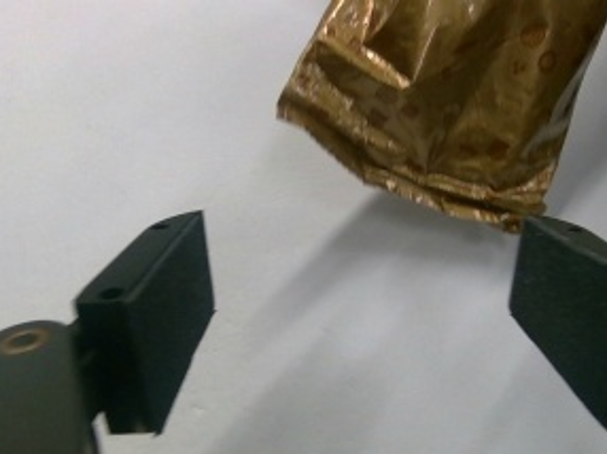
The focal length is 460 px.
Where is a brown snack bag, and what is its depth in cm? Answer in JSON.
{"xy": [436, 81], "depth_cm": 13.6}
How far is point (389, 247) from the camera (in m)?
0.17
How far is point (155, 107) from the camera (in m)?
0.22
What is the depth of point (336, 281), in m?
0.16
